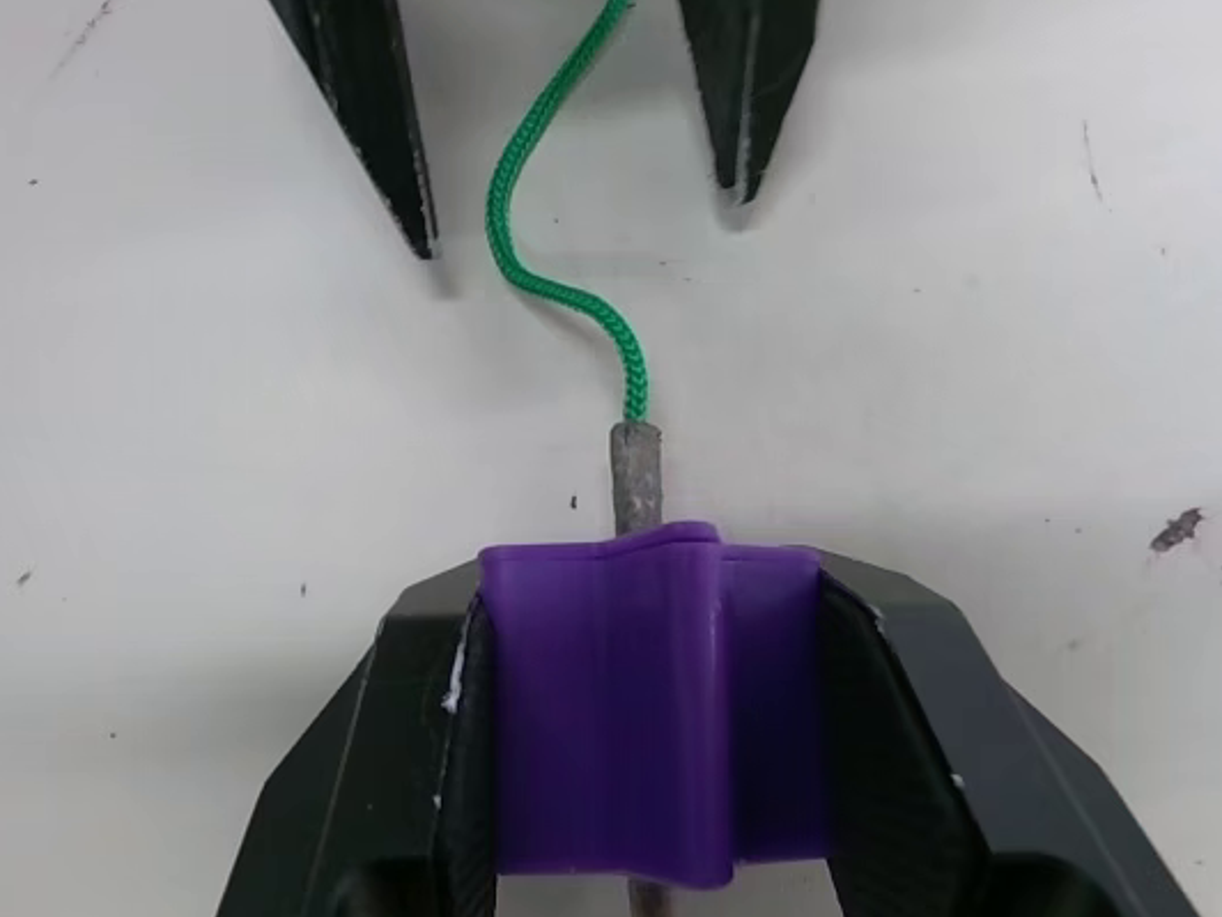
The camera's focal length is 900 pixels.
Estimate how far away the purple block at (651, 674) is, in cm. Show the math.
Real span ~ 2.9 cm
Opposite edges: (649, 532), (655, 879)
Span in pixels = sqrt((655 - 649)**2 + (879 - 532)**2) = 347 px
Depth = focal length * real span / span in pixels = 900 * 2.9 / 347 = 7.5 cm
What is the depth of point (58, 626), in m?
0.10
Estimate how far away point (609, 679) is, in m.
0.08
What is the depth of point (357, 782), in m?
0.06
